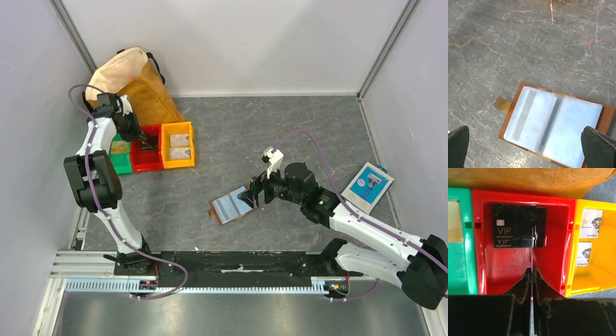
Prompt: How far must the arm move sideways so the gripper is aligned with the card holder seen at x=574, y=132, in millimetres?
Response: Right 69 millimeters.

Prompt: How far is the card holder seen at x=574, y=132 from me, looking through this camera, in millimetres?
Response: 279 millimeters.

